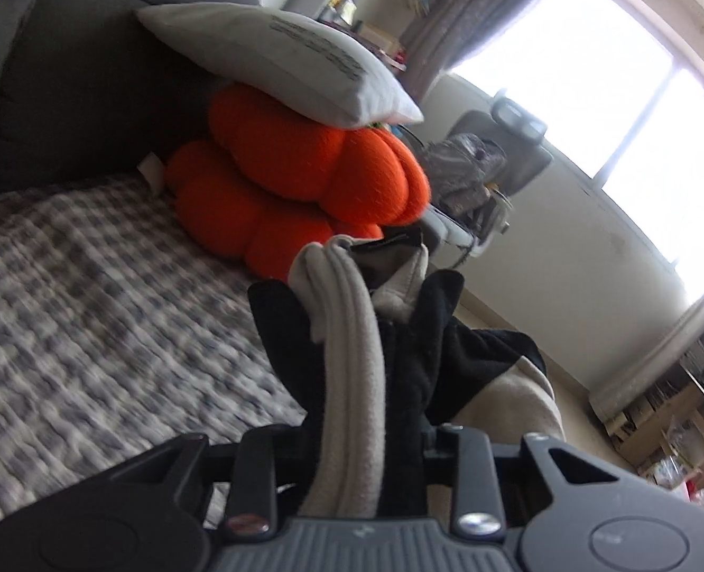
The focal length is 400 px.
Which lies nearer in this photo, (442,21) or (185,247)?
(185,247)

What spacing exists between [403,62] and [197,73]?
1628mm

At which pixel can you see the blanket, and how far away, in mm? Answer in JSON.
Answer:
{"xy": [76, 287], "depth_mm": 319}

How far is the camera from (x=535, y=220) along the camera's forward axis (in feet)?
6.988

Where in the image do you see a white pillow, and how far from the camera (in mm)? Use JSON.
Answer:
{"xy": [283, 60], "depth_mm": 407}

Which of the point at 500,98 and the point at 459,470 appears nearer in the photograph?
the point at 459,470

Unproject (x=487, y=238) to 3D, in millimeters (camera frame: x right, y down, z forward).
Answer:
(603, -217, 1692)

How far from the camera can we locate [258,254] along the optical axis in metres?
0.487

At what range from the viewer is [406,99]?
1.973ft

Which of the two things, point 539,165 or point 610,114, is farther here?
point 610,114

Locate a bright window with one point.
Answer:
(631,113)

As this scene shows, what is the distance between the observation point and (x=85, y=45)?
1.178 feet

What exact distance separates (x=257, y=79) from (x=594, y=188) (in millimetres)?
2209

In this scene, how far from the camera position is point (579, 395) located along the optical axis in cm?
227.4

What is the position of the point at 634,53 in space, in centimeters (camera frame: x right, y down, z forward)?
(173.9, -151.5, 167.9)

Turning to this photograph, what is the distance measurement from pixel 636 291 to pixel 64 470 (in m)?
2.734

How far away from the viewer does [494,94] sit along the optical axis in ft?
6.462

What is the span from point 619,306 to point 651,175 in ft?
2.872

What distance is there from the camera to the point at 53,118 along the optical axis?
367 mm

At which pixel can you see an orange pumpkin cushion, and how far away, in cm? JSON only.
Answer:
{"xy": [314, 176], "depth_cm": 47.5}

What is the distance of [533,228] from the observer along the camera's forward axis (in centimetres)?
214.5
